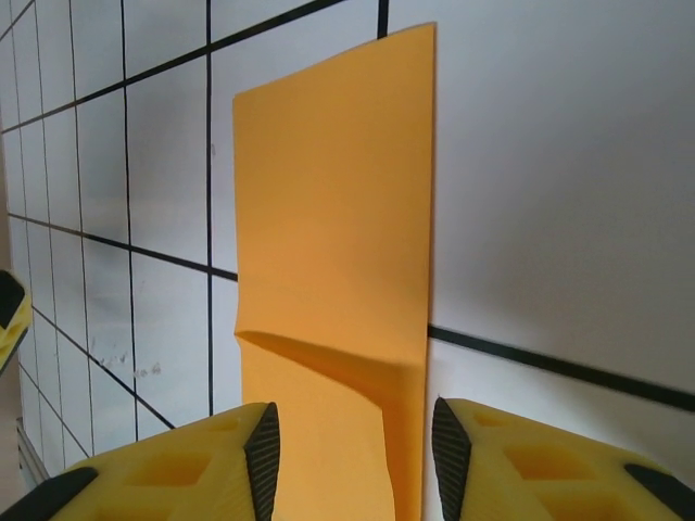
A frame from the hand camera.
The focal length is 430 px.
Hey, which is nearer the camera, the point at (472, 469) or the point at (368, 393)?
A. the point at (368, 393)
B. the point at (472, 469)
B
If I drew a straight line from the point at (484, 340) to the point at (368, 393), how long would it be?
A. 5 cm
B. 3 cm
A
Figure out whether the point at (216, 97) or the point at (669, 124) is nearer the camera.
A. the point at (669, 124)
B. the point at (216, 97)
A
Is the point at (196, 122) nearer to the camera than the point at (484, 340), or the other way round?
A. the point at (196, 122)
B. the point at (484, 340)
B
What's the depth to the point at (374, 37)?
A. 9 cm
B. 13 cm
B
